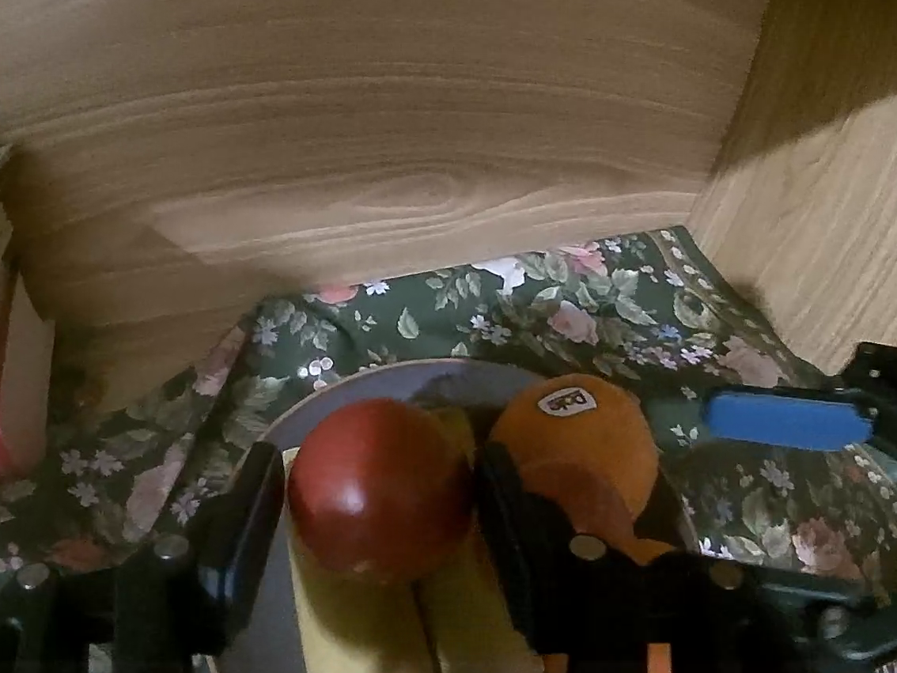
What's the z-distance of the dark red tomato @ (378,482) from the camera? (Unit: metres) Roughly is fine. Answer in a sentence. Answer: The dark red tomato @ (378,482) appears at a camera distance of 0.09 m.
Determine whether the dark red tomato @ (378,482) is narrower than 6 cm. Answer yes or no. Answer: Yes
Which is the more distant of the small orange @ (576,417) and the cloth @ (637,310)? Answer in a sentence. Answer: Between the small orange @ (576,417) and the cloth @ (637,310), the object deeper in the scene is the cloth.
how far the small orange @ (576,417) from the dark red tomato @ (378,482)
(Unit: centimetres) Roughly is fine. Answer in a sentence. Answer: The small orange @ (576,417) and the dark red tomato @ (378,482) sit about 9 cm from each other.
